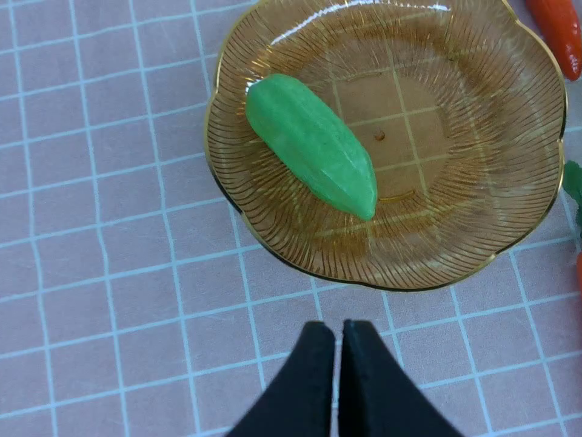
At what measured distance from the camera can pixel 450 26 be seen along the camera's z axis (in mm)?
404

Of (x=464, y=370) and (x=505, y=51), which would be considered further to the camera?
(x=505, y=51)

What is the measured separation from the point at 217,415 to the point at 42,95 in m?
0.273

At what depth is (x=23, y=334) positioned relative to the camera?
0.392 m

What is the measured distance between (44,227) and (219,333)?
150mm

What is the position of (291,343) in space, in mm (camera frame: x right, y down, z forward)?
(1, 86, 378)

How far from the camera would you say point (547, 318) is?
37.0 cm

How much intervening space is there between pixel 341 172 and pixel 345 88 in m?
0.093

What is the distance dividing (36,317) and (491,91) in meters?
0.367

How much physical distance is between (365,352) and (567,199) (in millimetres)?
347

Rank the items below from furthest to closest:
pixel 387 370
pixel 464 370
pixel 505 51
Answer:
1. pixel 505 51
2. pixel 464 370
3. pixel 387 370

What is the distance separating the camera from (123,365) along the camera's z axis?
15.06 inches

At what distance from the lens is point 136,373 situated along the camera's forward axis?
0.381 metres

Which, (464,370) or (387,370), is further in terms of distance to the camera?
(464,370)

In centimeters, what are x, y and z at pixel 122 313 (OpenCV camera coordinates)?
(-11.7, 6.6, 39.1)

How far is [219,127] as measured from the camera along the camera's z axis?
387 millimetres

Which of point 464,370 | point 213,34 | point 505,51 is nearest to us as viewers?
point 464,370

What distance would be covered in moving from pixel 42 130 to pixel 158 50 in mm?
106

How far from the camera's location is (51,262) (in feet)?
1.323

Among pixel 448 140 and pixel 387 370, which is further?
pixel 448 140

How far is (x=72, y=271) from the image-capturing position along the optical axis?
401 mm

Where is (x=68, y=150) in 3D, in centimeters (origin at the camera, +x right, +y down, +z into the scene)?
(-16.6, -5.0, 42.2)

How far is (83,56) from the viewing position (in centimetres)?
43.9
